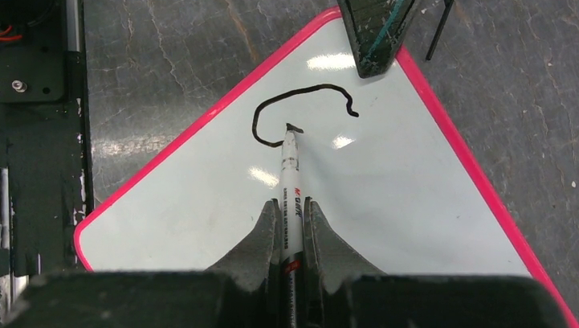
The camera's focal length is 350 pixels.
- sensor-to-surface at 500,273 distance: 163 millimetres
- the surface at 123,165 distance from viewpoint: 338 millimetres
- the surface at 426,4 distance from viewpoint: 419 millimetres
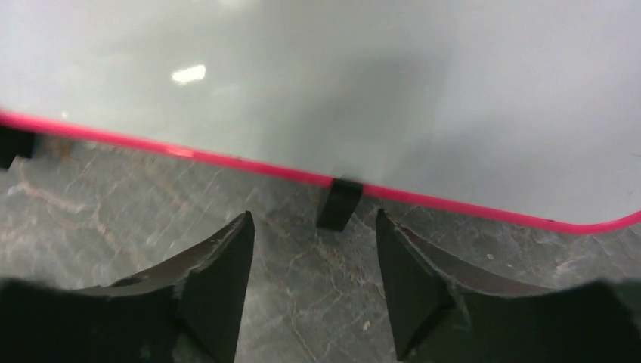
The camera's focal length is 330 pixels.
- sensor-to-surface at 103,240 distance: 166 millimetres
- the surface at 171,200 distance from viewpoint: 166 millimetres
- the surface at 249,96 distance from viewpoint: 127 millimetres
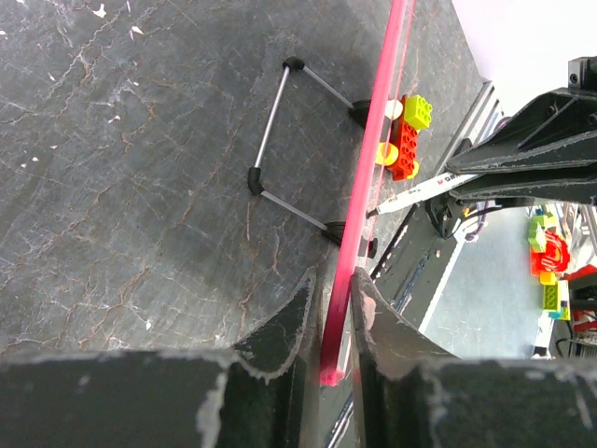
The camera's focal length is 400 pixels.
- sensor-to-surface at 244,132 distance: 376 millimetres
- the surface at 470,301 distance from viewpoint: 643 millimetres
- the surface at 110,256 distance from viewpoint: 293 millimetres
